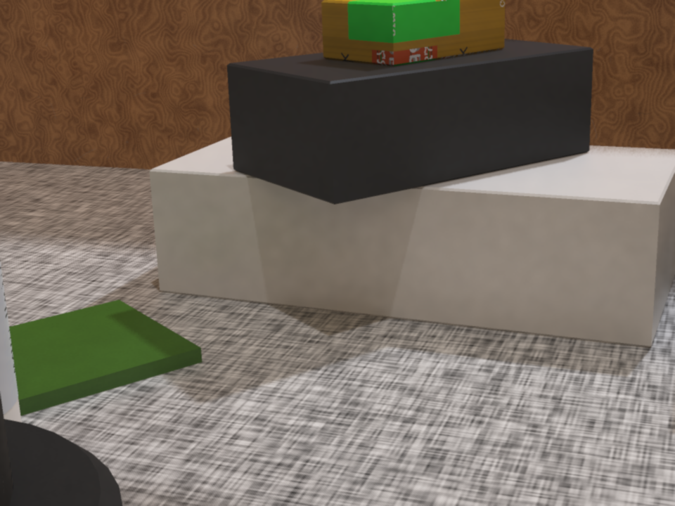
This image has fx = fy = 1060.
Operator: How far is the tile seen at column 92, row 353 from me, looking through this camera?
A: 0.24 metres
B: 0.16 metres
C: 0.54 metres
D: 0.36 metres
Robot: D: 0.36 metres
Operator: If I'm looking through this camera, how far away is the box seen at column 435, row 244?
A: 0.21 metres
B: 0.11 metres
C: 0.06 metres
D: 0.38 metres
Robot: D: 0.38 metres
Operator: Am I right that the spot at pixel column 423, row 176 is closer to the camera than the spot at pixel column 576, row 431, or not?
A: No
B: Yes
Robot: A: No
